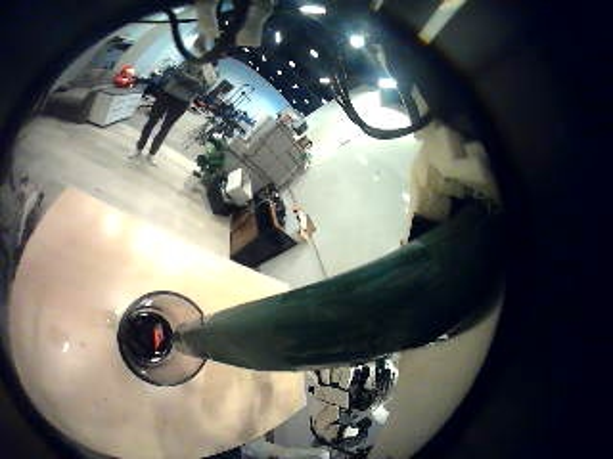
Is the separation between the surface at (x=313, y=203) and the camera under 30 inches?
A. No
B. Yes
A. No
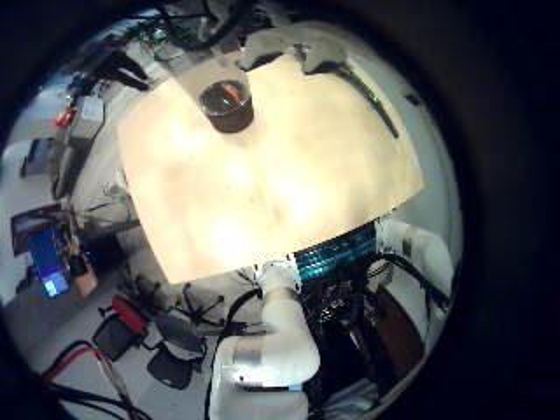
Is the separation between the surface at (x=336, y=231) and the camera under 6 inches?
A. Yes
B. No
B. No
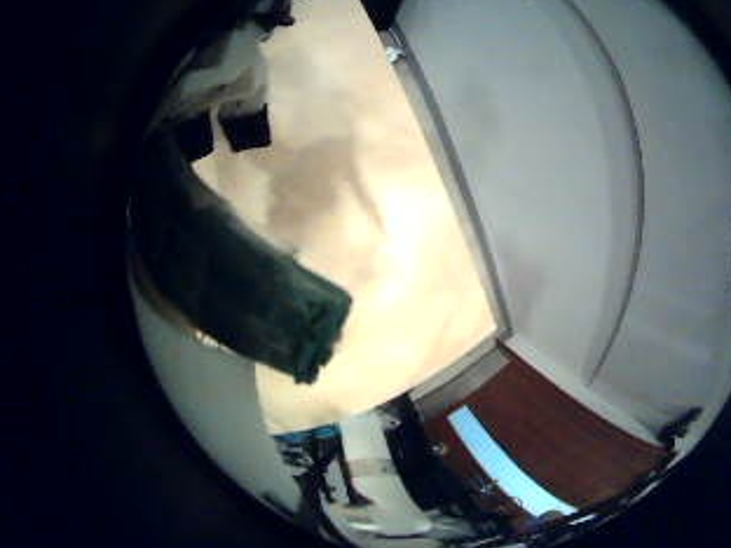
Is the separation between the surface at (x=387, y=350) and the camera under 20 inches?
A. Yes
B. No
A. Yes
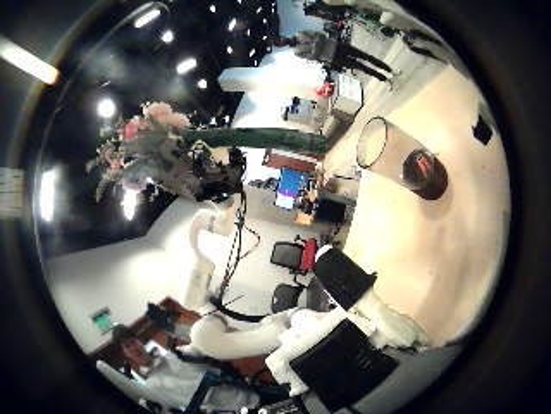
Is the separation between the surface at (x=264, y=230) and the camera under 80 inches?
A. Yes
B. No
B. No
